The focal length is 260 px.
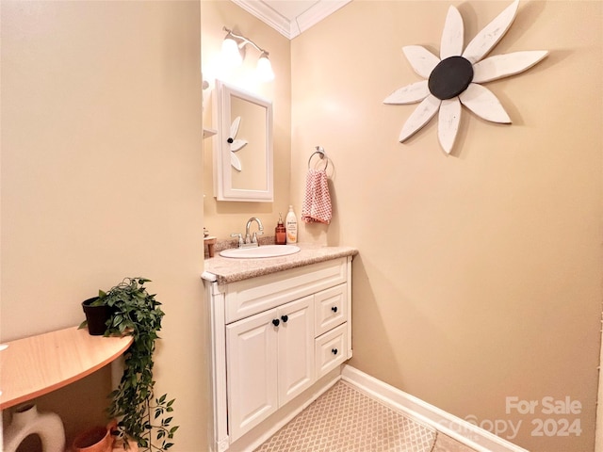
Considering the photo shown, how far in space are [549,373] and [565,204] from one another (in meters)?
0.72

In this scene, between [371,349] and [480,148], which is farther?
[371,349]

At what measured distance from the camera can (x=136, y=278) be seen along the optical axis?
86 centimetres

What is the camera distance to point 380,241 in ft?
5.16

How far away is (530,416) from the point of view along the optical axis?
1146 mm

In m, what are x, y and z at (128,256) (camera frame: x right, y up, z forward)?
(-0.59, -0.10, 0.88)

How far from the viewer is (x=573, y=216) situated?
3.36ft

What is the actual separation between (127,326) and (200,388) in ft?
1.85

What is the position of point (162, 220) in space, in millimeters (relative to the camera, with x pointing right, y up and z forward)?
(-512, 19, 950)

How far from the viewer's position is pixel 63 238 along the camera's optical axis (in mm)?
753

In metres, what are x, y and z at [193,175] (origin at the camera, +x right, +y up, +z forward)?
(-0.43, 0.20, 1.03)

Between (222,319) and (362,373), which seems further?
(362,373)

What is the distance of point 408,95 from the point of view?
1.40 m

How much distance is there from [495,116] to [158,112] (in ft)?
4.56

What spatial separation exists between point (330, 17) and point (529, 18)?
1.14m

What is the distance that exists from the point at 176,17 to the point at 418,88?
1.16m

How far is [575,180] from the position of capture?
102cm

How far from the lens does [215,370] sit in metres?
1.05

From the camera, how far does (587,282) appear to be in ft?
3.32

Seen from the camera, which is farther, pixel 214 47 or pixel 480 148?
pixel 214 47

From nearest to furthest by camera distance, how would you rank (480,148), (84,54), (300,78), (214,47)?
(84,54) → (480,148) → (214,47) → (300,78)

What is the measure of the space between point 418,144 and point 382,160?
217 millimetres

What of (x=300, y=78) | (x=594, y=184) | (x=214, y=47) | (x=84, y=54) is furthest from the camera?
(x=300, y=78)
